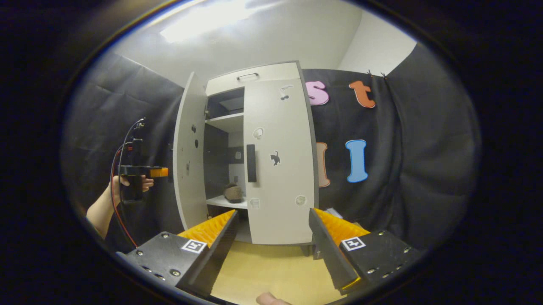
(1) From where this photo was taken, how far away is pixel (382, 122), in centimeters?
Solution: Somewhere near 74.4 cm.
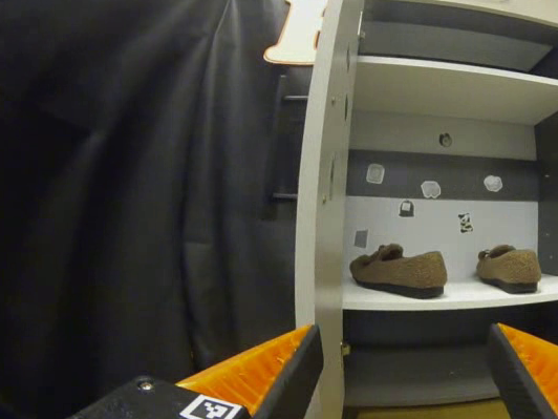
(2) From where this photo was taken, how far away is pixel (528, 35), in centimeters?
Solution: Somewhere near 47.7 cm.
